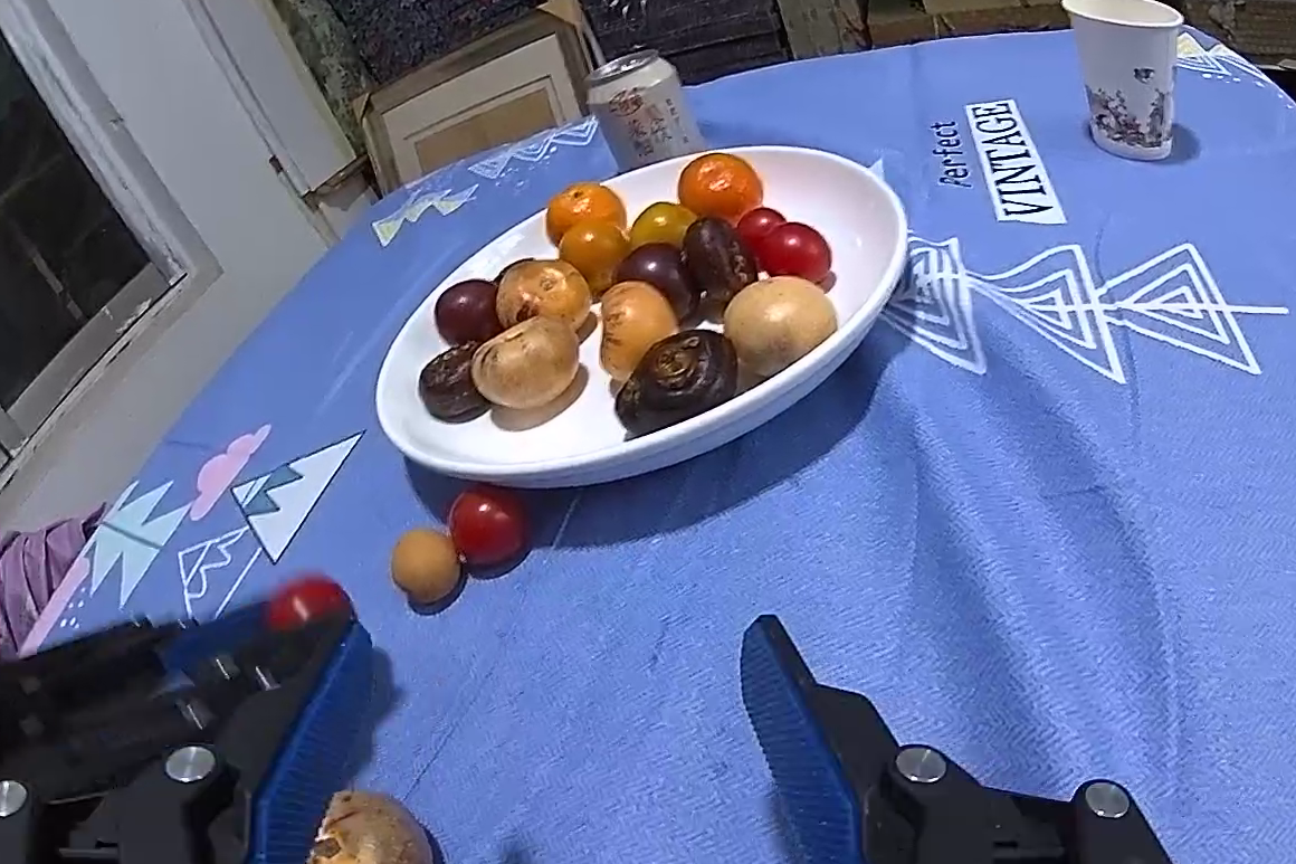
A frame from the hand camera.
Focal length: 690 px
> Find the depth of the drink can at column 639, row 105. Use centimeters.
41.7 centimeters from the camera.
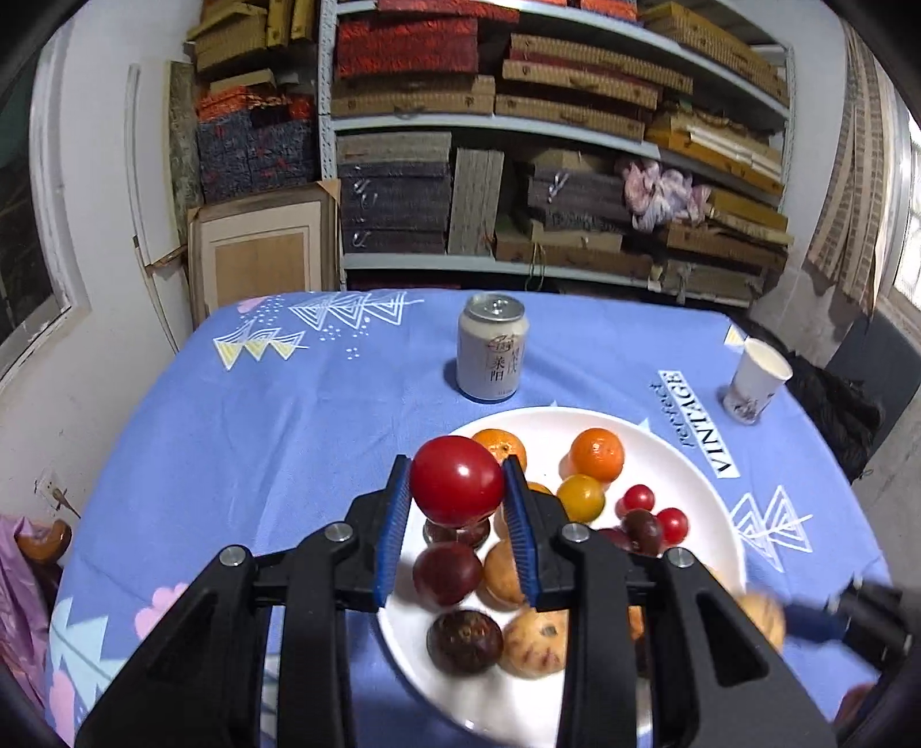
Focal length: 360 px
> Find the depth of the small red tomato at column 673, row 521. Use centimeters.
20.5 centimeters from the camera.
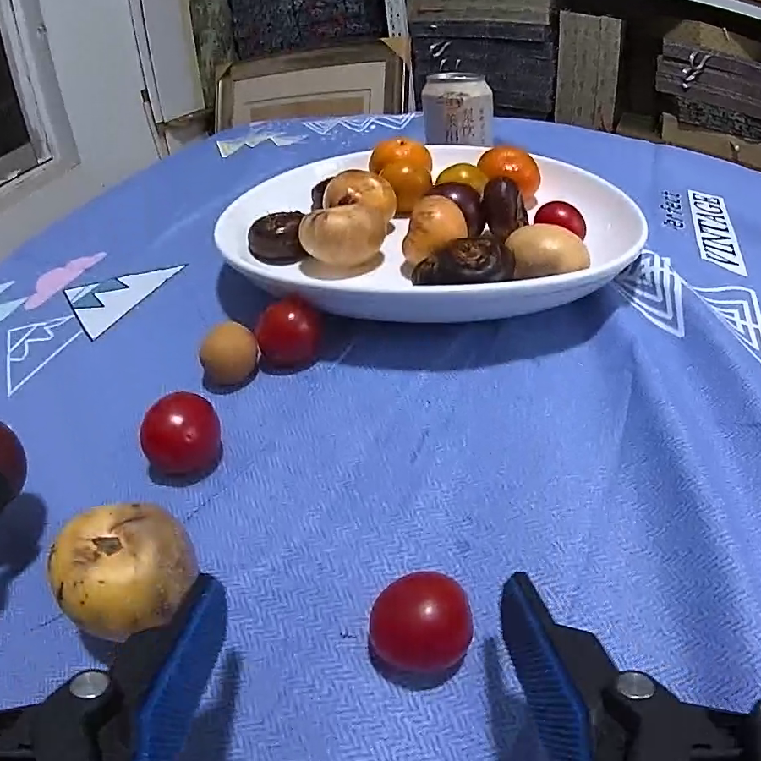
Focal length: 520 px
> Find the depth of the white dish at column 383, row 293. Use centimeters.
20.4 centimeters from the camera.
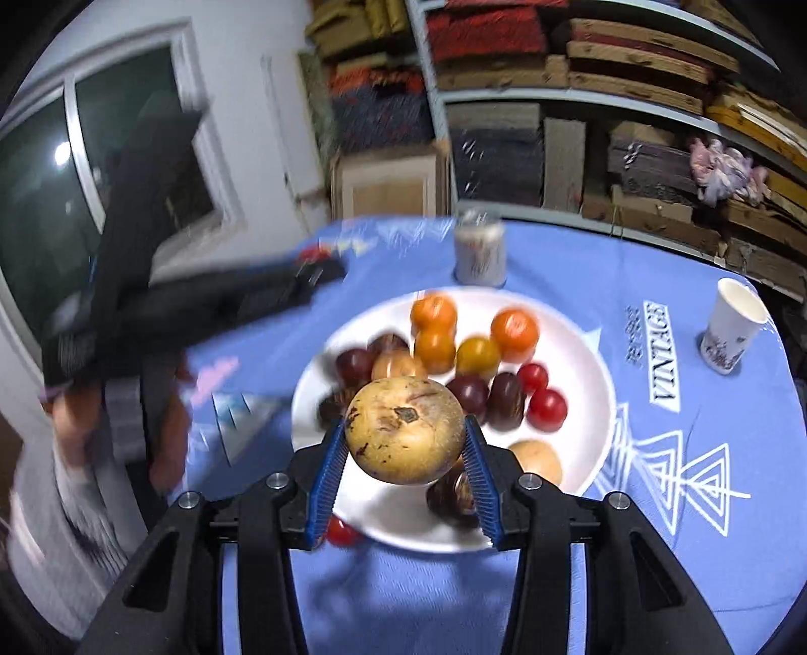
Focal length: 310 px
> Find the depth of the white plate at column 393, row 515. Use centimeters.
18.8 centimeters from the camera.
